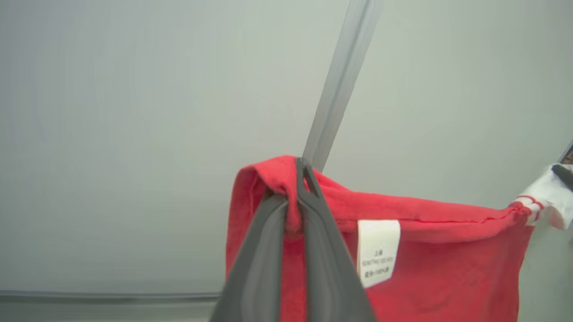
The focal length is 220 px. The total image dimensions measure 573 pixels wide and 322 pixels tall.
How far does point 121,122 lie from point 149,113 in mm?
46

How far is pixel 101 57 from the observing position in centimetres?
28.9

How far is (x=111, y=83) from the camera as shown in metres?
0.311

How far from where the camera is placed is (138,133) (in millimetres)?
364

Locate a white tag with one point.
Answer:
(378, 250)

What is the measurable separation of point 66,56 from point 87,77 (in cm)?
3.3

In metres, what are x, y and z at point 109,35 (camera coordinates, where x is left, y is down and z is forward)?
(0.235, -0.160, 0.279)

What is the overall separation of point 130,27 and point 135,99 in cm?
10.2

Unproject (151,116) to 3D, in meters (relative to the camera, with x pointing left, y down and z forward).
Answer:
(0.222, -0.064, 0.356)

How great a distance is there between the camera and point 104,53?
0.943 ft

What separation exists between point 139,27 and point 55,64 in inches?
4.88

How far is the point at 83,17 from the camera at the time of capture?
25.9cm

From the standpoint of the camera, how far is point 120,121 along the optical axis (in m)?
0.343

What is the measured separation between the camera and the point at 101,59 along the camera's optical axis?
29.0cm

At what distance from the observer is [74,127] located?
0.328m

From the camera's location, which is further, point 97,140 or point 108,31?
point 97,140
